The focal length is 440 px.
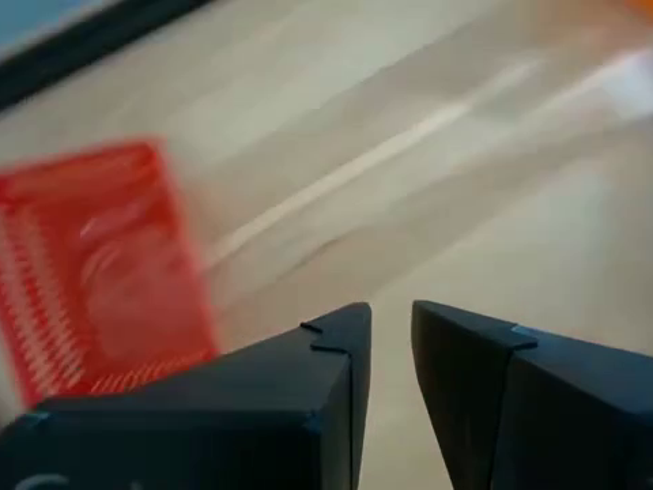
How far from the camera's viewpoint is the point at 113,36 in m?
0.30

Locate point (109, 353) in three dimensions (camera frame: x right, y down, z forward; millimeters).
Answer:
(-147, 74, 304)

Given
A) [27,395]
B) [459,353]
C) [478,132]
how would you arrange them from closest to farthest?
[459,353] → [27,395] → [478,132]

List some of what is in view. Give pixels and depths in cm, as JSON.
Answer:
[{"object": "red basket", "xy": [90, 272], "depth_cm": 30.3}]

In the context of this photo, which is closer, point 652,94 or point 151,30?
point 151,30

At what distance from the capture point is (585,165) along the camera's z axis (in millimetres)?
362

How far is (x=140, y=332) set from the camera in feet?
1.01

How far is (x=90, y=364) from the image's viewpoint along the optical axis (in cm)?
30.2

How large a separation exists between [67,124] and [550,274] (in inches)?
14.98

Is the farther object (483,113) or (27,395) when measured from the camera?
(483,113)

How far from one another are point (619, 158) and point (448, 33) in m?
0.18

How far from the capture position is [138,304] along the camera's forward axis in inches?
12.12

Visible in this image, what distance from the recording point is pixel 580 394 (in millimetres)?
44

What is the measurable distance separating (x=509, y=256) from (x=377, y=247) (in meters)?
0.11

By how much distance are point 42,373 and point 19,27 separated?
0.751 feet

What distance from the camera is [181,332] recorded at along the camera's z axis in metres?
0.31

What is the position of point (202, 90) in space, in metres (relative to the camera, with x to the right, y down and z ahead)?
(-0.088, -0.109, 0.317)

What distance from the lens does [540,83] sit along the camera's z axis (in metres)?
0.36
